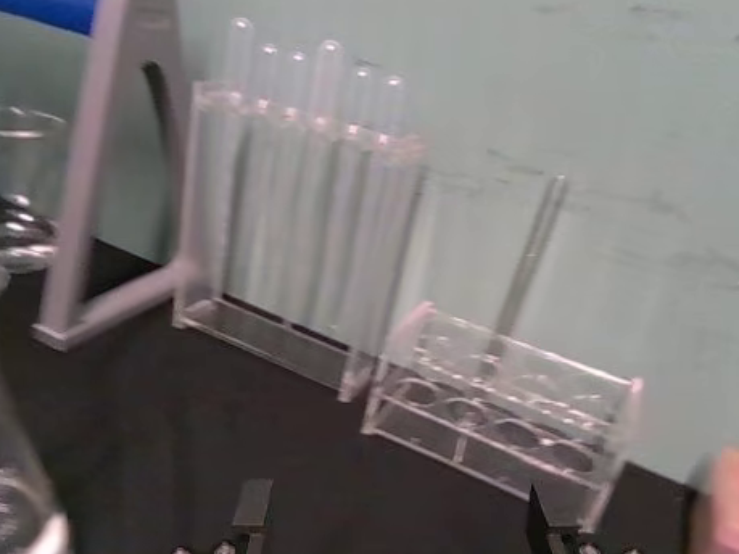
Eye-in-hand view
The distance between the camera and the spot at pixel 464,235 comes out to 45.3 cm.
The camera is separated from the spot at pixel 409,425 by 42.8 cm.
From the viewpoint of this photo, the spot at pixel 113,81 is 40.6 cm away.
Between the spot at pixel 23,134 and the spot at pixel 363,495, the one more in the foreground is the spot at pixel 363,495.
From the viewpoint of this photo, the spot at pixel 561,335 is 44.4 cm away.
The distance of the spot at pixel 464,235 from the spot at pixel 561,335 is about 9.8 cm.
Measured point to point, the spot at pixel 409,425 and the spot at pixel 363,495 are 7.3 cm apart.
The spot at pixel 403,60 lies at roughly 43.5 cm from the camera.
